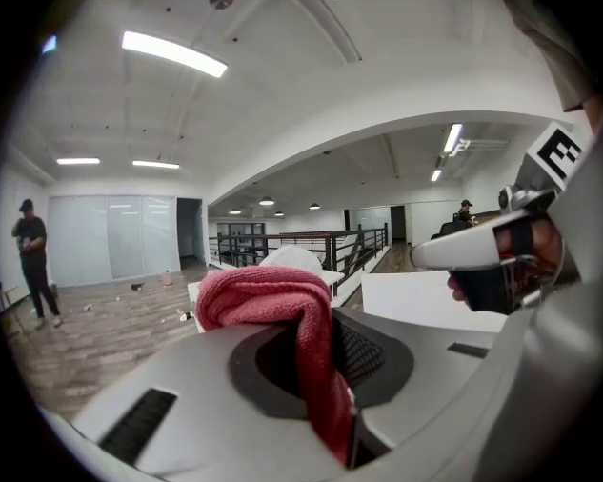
Prompt: Looking at this photo, what's the depth of pixel <430, 278>? Use meters.
Response: 0.58 meters.

Prompt: How far is pixel <290, 222> from where the picture was taken? Use meters.
Response: 6.22 meters.

Prompt: Please report the distance between the lens and pixel <210, 199>. Use meters.
Response: 4.10 meters.

Prompt: the depth at pixel <265, 157>? Use meters.
Response: 2.25 meters.

Prompt: Is pixel <423, 291> less than 0.3 meters from the camera? Reply YES or NO.
Response: NO.

Prompt: How far into the scene is pixel <343, 283>, counting from the camera? Use meters.
Response: 2.28 meters.

Prompt: Estimate the distance that separates pixel <430, 278> and pixel <423, 291>. Use meters.
Response: 0.19 meters.

